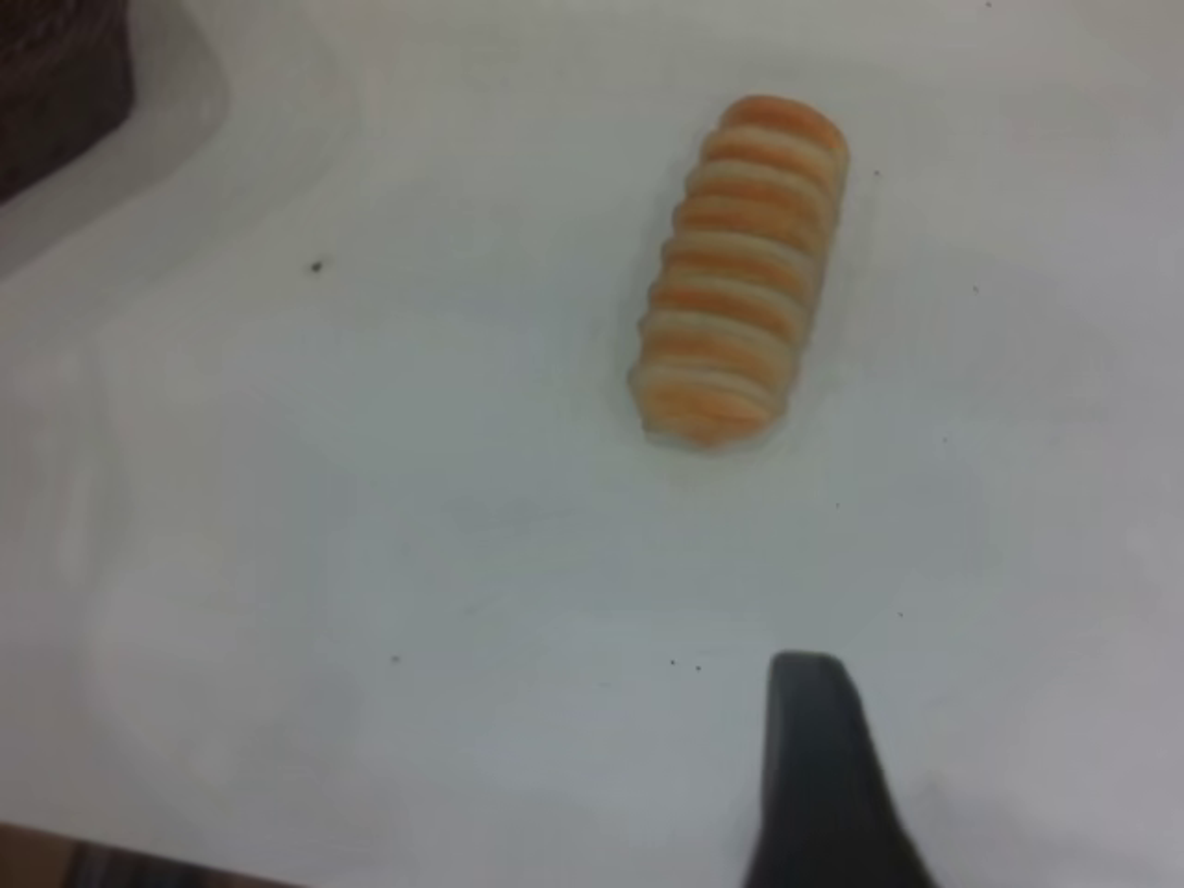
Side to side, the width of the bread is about 0.064 m.
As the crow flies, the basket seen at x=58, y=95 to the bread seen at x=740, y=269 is 0.286 m.
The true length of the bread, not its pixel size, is 0.144 m.
